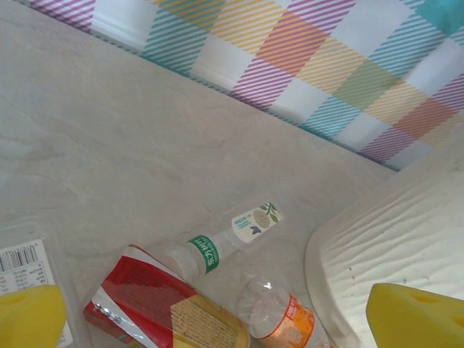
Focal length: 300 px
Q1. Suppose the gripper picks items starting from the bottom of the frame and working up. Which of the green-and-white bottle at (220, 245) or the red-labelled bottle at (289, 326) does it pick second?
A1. The green-and-white bottle.

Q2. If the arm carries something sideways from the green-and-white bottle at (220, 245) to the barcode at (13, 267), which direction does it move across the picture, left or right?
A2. Left.

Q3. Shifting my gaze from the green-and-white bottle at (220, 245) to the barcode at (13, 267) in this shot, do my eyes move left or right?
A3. Left.

